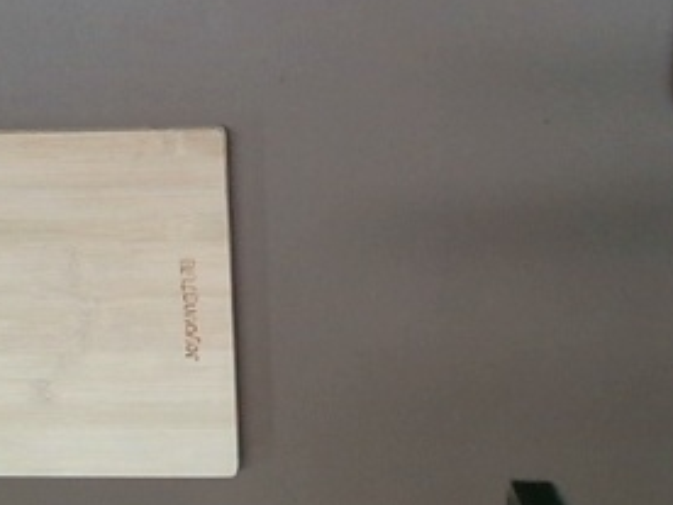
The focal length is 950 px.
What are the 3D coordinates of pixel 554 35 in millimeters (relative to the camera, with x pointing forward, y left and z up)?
(580, -134, 134)

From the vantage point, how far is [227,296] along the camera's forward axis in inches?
24.18

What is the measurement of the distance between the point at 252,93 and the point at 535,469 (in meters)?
0.320

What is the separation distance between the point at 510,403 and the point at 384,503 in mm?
113

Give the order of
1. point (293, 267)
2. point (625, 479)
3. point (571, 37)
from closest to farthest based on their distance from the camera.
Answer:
1. point (571, 37)
2. point (293, 267)
3. point (625, 479)

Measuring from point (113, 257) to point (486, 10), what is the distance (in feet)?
0.924

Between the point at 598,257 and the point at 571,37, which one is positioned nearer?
the point at 571,37

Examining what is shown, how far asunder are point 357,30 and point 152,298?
8.52 inches

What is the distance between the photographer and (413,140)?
59.8 centimetres

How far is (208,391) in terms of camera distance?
634mm

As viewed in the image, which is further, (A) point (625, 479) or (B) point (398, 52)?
(A) point (625, 479)

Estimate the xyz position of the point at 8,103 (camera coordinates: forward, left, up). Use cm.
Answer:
(58.7, 20.9, 9.5)

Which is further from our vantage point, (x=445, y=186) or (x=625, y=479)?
(x=625, y=479)

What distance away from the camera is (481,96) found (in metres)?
0.591

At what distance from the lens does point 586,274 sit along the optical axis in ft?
2.051

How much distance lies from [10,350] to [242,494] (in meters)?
0.188

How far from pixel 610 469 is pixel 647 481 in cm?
2.7

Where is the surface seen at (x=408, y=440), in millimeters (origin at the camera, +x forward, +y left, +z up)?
(659, -48, -127)

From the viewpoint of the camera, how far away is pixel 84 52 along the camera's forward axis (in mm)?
578

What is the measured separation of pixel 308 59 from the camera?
0.582 meters

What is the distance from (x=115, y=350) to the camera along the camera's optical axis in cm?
62.4

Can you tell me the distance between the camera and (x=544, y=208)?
24.11 inches

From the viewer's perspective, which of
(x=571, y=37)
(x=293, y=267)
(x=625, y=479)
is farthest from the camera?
(x=625, y=479)
